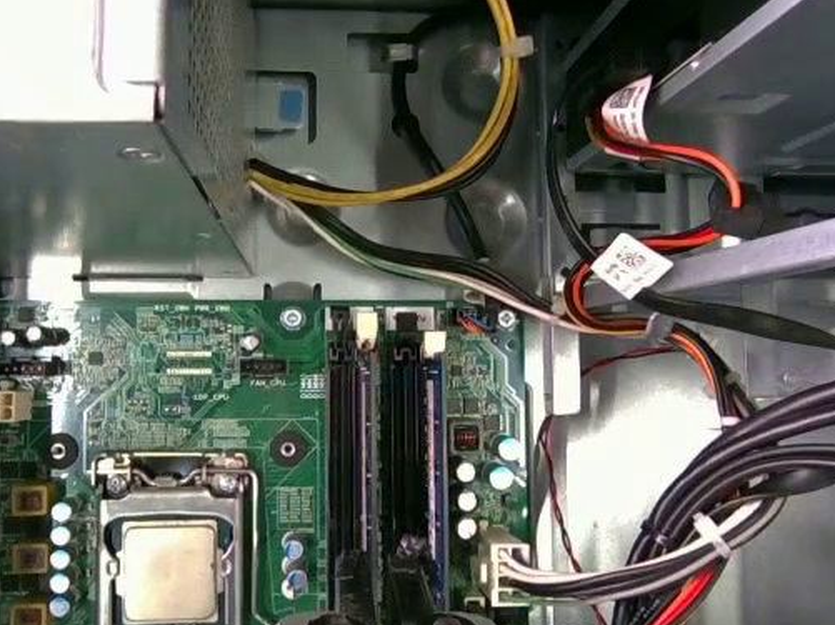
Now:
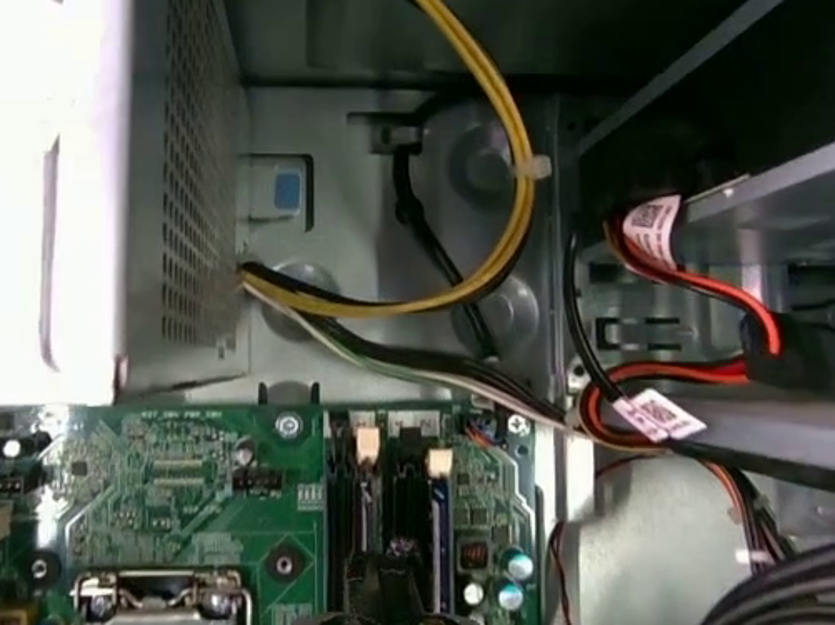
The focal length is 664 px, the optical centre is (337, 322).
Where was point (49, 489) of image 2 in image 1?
[68, 377]
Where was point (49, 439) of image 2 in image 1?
[67, 333]
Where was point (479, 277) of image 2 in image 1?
[468, 158]
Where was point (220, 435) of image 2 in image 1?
[228, 328]
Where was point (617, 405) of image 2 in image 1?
[596, 266]
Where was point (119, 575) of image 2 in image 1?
[133, 456]
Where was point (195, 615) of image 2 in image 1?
[205, 493]
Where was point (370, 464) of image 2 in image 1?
[369, 346]
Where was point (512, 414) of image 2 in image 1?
[502, 308]
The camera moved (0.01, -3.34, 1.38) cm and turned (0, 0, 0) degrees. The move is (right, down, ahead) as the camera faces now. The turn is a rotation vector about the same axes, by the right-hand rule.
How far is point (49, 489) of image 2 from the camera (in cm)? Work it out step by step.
Same point in image 1: (68, 377)
Lens distortion: small
Corrected for the turn = (68, 377) rotated by (0, 0, 0) degrees = (68, 377)
Shift in y = 377 - 489 = -112 px
Pixels from centre = 377 - 322 = 55 px
Depth = (focal length * move down - pixels from centre * move ahead) / shift = (664 * (-3.34) - 55 * 1.38) / (-112) = (-2217.76 - 75.9) / (-112) = -2293.66 / (-112) = 20.5 cm
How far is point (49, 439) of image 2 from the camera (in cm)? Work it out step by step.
Same point in image 1: (67, 333)
Lens distortion: small
Corrected for the turn = (67, 333) rotated by (0, 0, 0) degrees = (67, 333)
Shift in y = 333 - 439 = -106 px
Pixels from centre = 333 - 322 = 11 px
Depth = (focal length * move down - pixels from centre * move ahead) / shift = (664 * (-3.34) - 11 * 1.38) / (-106) = (-2217.76 - 15.18) / (-106) = -2232.94 / (-106) = 21.1 cm
